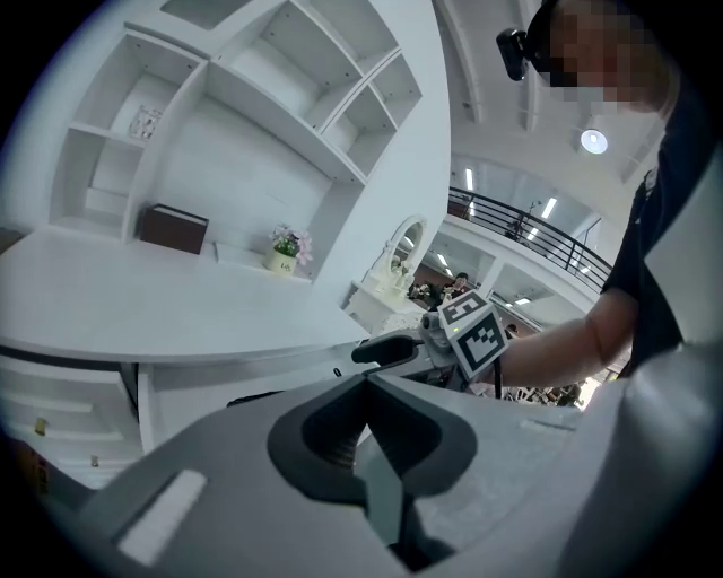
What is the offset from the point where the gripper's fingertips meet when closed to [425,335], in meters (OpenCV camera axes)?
(0.078, 0.010, 0.113)

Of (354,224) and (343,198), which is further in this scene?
(354,224)

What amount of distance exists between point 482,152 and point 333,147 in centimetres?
536.4

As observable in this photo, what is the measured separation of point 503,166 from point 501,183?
1.732 ft

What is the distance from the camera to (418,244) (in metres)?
1.853

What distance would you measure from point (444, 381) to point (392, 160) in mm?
1260

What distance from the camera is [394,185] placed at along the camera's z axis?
112.3 centimetres

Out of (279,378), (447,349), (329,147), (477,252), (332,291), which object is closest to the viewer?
(447,349)

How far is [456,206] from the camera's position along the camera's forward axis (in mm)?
3744

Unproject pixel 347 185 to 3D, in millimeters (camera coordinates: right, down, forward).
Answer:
(-74, -496, 737)

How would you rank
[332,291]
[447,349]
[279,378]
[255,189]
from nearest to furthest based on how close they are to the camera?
[447,349]
[279,378]
[255,189]
[332,291]

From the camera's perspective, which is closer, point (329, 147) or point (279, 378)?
point (279, 378)

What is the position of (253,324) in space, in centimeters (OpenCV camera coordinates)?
(-22.8, 7.3, 31.9)

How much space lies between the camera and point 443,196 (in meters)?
1.792

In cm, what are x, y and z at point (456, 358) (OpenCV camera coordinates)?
(10.6, 7.8, 17.1)

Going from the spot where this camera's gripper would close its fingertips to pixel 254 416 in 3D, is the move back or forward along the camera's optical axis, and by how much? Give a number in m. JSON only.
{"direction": "back", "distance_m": 0.057}

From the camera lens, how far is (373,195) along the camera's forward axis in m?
1.034

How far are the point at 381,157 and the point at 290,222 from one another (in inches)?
20.40

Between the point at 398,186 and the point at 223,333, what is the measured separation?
4.415ft

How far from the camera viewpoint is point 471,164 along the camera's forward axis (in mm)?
3715

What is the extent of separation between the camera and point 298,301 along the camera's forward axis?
533 mm

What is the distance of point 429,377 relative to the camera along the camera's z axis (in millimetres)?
177

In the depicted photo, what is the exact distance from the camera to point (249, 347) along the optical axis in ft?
0.845

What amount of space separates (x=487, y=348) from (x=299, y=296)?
0.551m

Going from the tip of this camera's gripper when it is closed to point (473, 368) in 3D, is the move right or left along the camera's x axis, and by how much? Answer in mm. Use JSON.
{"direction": "right", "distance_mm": 117}

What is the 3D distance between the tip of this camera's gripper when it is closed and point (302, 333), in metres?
0.325

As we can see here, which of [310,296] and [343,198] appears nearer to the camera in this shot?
[310,296]
